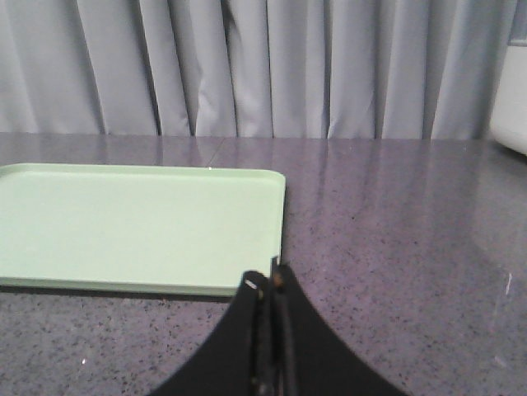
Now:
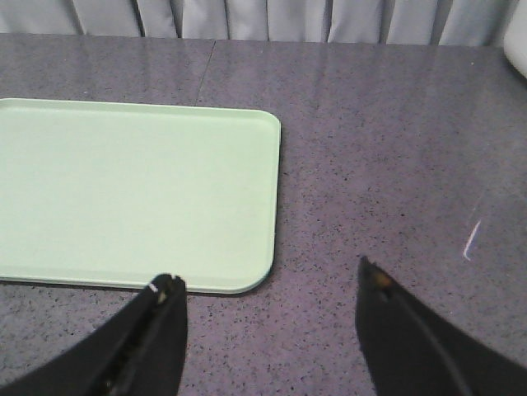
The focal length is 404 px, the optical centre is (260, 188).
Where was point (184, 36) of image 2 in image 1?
[197, 134]
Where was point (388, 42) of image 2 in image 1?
[383, 137]
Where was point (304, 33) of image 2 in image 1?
[305, 130]
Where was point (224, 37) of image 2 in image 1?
[233, 135]
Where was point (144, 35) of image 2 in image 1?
[161, 134]
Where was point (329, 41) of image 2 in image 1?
[329, 137]
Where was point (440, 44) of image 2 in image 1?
[432, 138]
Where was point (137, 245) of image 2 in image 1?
[134, 261]
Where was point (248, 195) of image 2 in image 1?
[253, 226]
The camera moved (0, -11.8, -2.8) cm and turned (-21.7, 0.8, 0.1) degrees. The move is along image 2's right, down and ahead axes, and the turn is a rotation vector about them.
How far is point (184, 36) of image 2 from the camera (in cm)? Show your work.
Same point in image 1: (197, 134)
Lens distortion: small
Without the rotation = (197, 134) rotated by (21.7, -0.8, -0.1) degrees = (182, -39)
Parallax in y = -39 - 36 = -75 px
Pixels from centre = -39 - 188 = -227 px
Depth = (focal length * move down - pixels from centre * move ahead) / parallax = (404 * (-11.8) - (-227) * (-2.8)) / (-75) = (-4767.2 - 635.6) / (-75) = -5402.8 / (-75) = 72.0 cm
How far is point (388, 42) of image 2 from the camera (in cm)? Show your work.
Same point in image 1: (383, 137)
Lens distortion: small
Without the rotation = (383, 137) rotated by (21.7, -0.8, -0.1) degrees = (392, -35)
Parallax in y = -35 - 42 = -77 px
Pixels from centre = -35 - 188 = -223 px
Depth = (focal length * move down - pixels from centre * move ahead) / parallax = (404 * (-11.8) - (-223) * (-2.8)) / (-77) = (-4767.2 - 624.4) / (-77) = -5391.6 / (-77) = 70.0 cm
